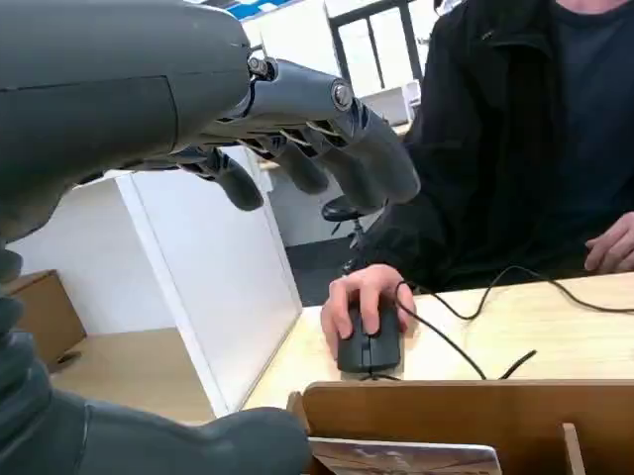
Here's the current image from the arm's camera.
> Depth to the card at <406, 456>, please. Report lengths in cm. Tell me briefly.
The depth of the card at <406, 456> is 11.2 centimetres.
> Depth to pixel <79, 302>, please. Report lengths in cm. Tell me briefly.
The depth of pixel <79, 302> is 63.0 centimetres.
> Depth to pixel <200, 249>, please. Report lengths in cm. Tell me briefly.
The depth of pixel <200, 249> is 39.4 centimetres.
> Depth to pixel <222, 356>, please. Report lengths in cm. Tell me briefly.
The depth of pixel <222, 356> is 40.1 centimetres.
